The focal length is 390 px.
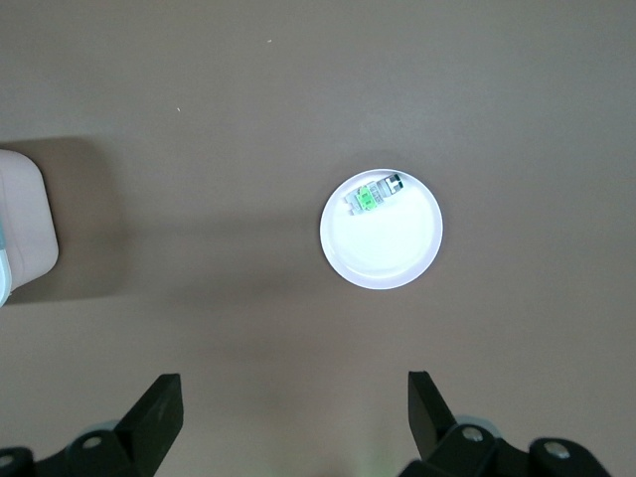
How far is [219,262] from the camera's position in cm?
61.4

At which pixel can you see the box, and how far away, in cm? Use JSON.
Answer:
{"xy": [26, 229], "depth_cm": 53.2}

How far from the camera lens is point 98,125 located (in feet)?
1.892

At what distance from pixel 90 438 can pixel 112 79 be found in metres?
0.596

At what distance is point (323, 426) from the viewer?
0.668 meters

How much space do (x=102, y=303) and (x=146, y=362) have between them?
12.3 centimetres

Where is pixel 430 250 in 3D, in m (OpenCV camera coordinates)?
(0.170, 0.017, 0.590)

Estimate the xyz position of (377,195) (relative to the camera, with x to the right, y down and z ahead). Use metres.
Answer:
(0.082, -0.065, 0.559)

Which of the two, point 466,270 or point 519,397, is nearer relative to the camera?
point 466,270

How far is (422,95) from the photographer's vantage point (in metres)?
0.556

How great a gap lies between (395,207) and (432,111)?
0.149 metres

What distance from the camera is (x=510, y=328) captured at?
0.623 m

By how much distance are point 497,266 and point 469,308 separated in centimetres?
8.0

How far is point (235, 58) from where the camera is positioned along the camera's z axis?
1.813 feet

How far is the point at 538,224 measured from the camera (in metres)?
0.588

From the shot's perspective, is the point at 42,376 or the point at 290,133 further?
the point at 42,376

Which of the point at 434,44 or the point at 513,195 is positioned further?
the point at 513,195

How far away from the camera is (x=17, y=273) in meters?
0.507
